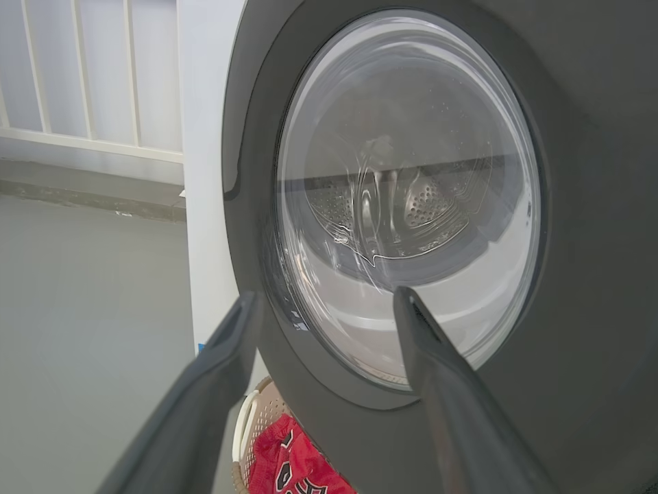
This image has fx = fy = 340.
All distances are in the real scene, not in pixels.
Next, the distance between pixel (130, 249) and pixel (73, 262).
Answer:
About 15.2 centimetres
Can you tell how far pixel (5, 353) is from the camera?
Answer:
About 68.0 centimetres
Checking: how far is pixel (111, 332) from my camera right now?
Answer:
About 77.7 centimetres
